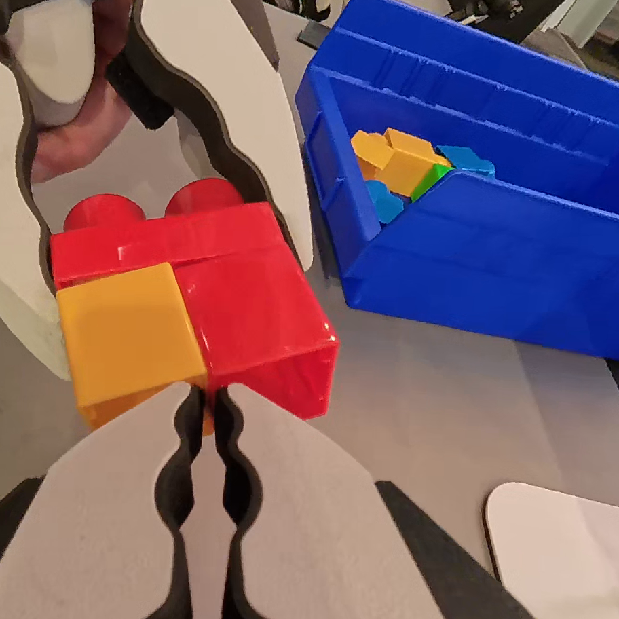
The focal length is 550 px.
[request] Estimate the distance that separates the spot at (134, 224) and the whole blue bin at (540, 273). I need it in centimeters.
[reply] My estimate is 26.5 cm.
[request] Would you say the spot at (461, 402) is behind the spot at (444, 73), depth-wise, from the camera's view?
[reply] No.
[request] Can you tell me which is farther away, the spot at (104, 132) or the spot at (522, 282)?
[reply] I'd go with the spot at (522, 282).
[request] Is it the spot at (78, 316) or the whole blue bin at (540, 273) that's closer to the camera?
[reply] The spot at (78, 316) is nearer the lens.
